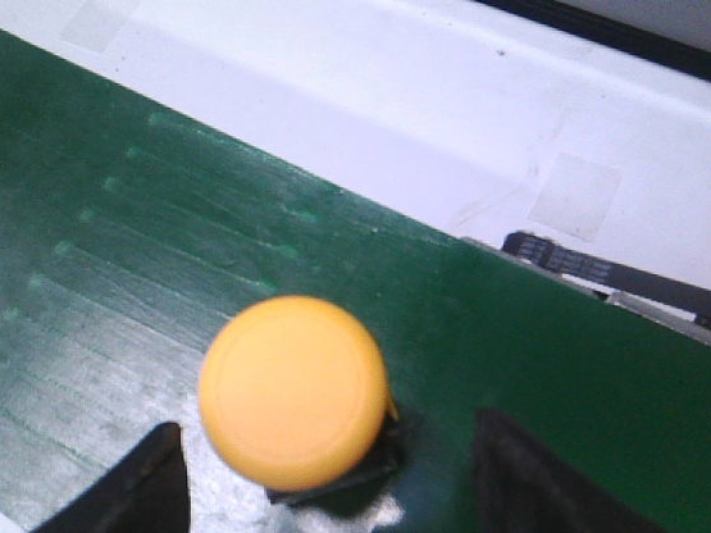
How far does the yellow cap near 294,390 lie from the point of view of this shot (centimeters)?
12.1 cm
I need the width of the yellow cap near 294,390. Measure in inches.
1.5 in
